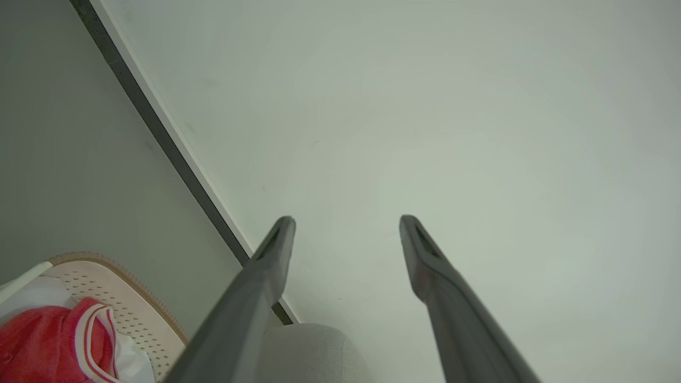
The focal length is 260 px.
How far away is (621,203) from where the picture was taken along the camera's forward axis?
0.627 m

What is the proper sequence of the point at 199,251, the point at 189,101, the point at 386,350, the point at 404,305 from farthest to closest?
the point at 386,350, the point at 404,305, the point at 199,251, the point at 189,101

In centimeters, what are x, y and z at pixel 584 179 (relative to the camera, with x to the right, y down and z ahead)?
(59.3, -1.1, 60.5)

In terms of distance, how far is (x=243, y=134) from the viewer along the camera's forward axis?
601mm

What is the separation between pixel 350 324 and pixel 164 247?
690 mm

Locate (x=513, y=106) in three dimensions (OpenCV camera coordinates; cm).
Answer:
(36.6, -16.3, 53.7)

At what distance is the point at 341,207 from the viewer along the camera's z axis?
2.263 ft

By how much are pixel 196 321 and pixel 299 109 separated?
0.539 m

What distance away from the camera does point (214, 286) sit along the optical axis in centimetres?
68.7

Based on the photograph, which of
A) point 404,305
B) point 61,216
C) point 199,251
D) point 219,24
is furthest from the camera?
point 404,305

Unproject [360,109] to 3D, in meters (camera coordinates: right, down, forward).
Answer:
(0.048, -0.160, 0.557)

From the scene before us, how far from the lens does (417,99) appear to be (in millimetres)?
542

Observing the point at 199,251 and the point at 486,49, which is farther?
the point at 199,251

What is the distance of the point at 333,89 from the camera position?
54.0 cm

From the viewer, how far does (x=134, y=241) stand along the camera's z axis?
0.506 meters

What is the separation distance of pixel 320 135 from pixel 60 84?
1.564 ft

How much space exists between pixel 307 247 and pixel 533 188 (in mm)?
613

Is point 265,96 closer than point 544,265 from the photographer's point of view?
Yes

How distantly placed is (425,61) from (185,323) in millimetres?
752

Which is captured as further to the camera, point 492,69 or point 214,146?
point 214,146

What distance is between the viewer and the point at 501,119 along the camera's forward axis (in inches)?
21.78

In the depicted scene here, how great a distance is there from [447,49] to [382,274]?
62.9cm

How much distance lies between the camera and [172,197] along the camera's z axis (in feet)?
2.046
